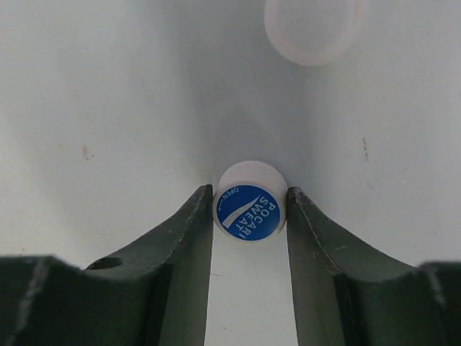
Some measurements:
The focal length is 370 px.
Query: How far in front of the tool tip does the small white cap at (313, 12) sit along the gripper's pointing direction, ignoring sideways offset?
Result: 1.4 in
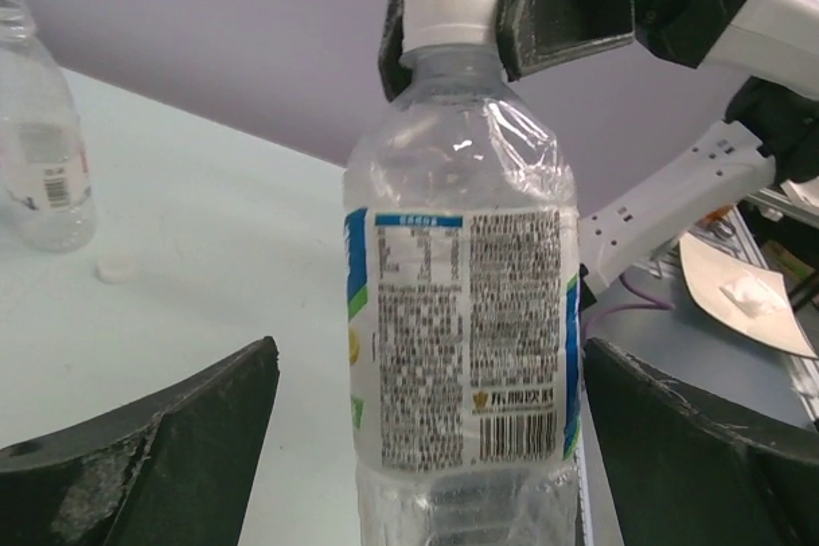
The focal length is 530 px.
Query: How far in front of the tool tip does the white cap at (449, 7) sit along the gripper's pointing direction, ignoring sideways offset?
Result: 2.5 in
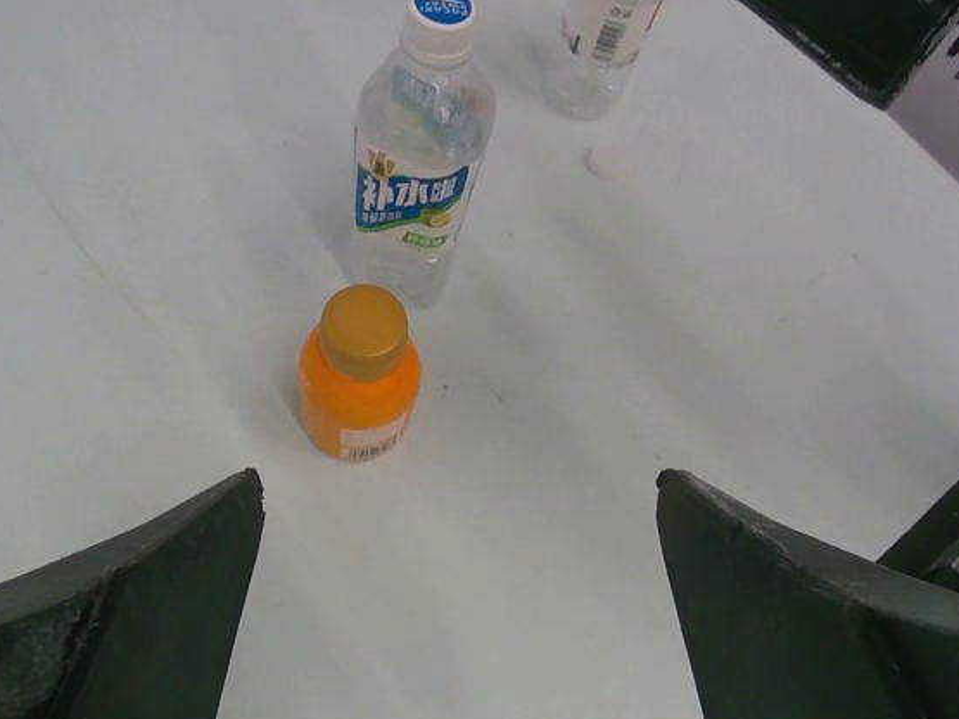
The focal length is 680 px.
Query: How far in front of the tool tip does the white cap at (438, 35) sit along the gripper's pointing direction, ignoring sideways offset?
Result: 8.6 in
